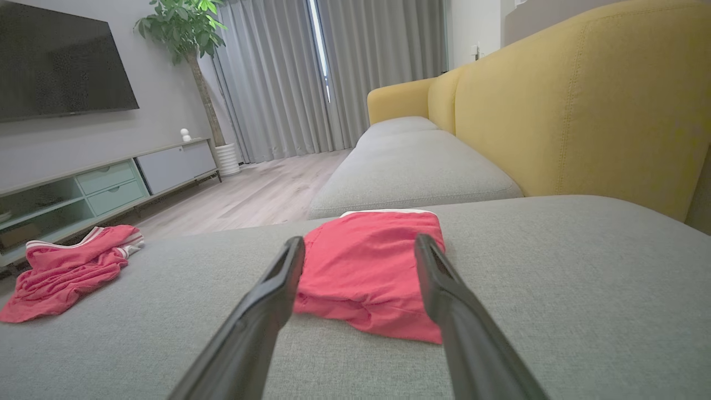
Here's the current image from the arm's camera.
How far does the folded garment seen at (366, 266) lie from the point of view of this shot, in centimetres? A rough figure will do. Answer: 28 cm.
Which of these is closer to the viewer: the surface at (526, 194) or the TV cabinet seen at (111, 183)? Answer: The surface at (526, 194).
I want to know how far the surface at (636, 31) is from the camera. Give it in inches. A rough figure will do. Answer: 17 in.
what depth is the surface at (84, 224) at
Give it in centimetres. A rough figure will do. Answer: 173 cm.
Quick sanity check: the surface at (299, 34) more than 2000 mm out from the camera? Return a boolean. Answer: True
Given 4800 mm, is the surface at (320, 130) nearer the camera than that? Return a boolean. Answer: True
